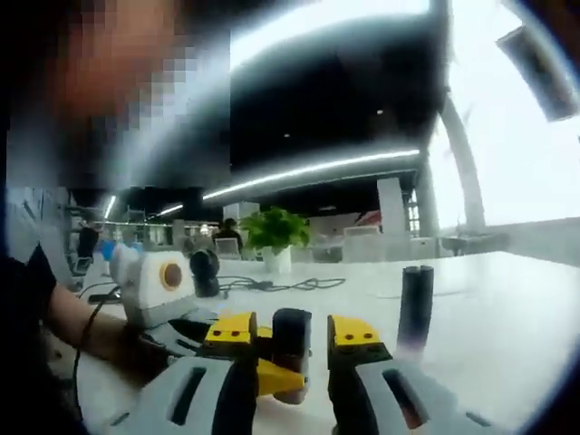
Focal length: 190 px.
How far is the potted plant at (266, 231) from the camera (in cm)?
95.4
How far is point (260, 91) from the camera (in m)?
2.054
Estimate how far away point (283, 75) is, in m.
1.804
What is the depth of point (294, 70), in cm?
172.6
